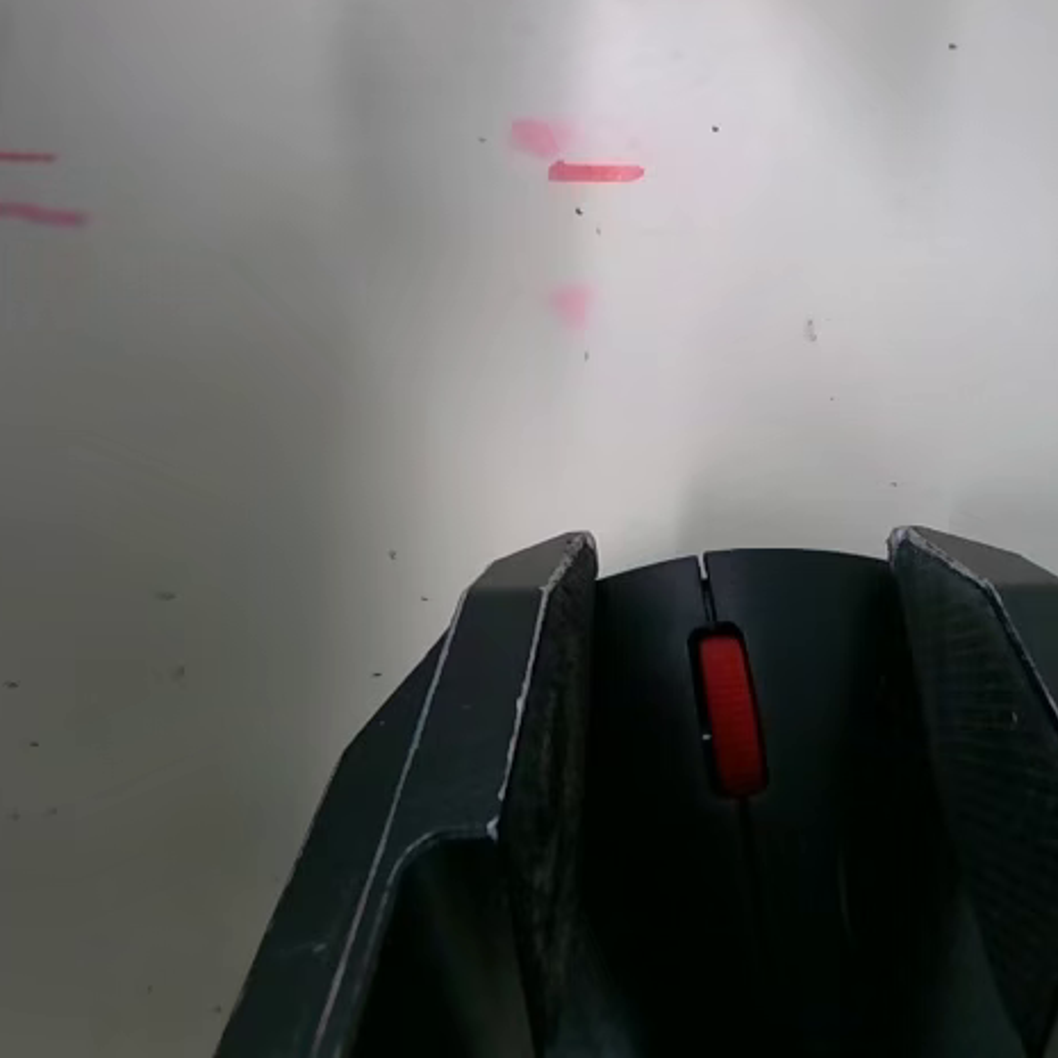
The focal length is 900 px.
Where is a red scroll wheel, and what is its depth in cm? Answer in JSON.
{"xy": [726, 717], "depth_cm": 8.7}
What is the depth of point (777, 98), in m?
0.13
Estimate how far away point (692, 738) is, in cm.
8.8
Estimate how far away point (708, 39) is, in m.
0.14
